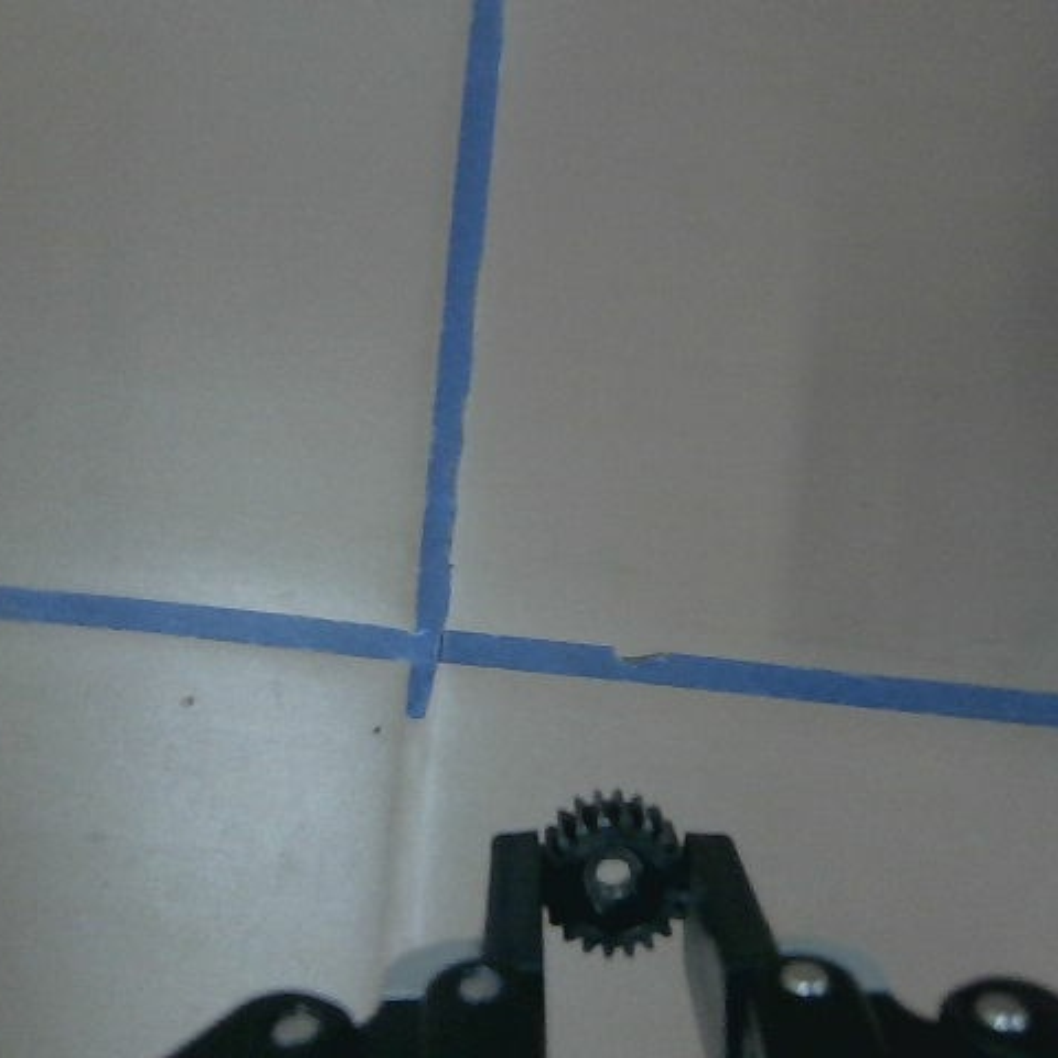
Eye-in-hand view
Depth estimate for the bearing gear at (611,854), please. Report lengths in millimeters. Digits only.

144

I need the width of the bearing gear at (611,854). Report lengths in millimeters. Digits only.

20

